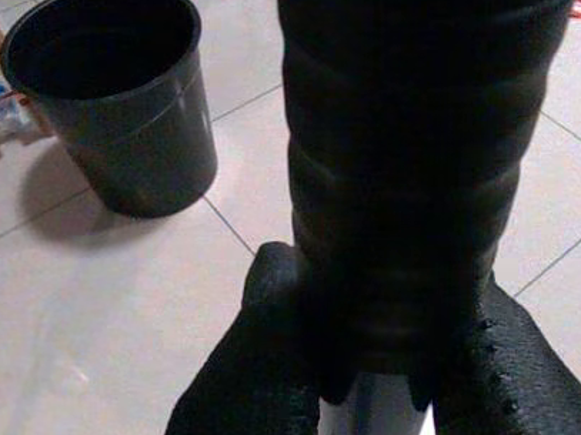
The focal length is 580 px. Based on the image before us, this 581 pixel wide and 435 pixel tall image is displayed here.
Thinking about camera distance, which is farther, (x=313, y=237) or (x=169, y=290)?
(x=169, y=290)

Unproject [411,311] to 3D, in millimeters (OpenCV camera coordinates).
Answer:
(14, 11, 65)

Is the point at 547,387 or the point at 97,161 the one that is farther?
the point at 97,161

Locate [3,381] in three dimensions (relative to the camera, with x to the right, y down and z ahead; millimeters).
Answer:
(-383, 220, 795)

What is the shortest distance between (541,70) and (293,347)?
0.138ft

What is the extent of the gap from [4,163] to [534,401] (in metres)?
1.089

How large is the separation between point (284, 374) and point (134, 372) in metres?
0.778

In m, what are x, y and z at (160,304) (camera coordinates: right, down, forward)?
(-0.186, 0.126, 0.844)

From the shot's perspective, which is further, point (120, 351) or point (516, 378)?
point (120, 351)

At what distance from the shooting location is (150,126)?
0.774 metres

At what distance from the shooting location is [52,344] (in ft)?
2.694

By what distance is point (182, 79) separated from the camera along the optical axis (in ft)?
2.504

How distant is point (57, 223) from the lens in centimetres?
93.6

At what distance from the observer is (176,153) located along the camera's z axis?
0.840 meters

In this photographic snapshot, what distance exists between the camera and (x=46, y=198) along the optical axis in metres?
0.965

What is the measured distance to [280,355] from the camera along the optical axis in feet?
0.217

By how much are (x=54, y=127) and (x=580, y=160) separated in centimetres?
80.7

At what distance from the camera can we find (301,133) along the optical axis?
0.060 meters

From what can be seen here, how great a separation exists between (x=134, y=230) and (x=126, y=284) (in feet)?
0.311

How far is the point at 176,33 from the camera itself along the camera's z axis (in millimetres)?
856

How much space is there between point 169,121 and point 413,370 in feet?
2.483
